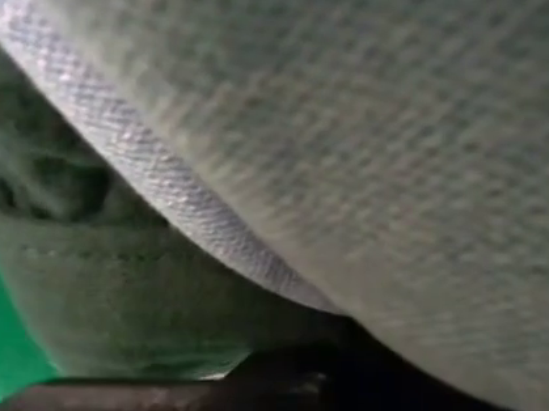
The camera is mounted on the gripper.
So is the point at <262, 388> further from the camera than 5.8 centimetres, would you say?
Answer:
no
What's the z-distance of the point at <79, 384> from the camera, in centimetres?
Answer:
3.6
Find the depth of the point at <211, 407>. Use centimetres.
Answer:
3.5
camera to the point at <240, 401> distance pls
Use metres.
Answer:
0.035
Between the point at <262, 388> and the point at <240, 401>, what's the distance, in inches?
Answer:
0.1
